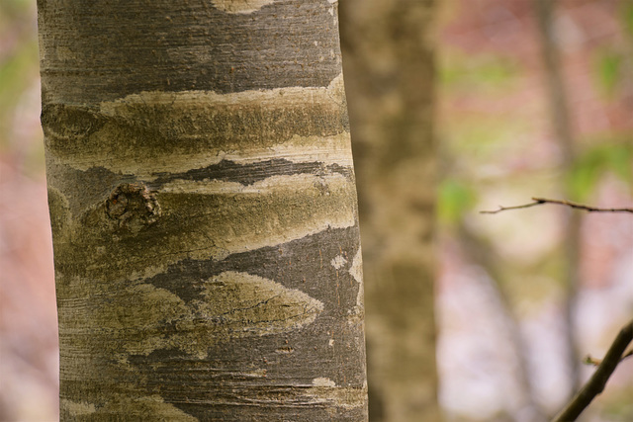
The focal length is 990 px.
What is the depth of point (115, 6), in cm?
54.6
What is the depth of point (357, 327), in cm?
58.8
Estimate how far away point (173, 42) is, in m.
0.54
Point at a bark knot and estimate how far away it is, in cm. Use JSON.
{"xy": [133, 207], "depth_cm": 54.6}
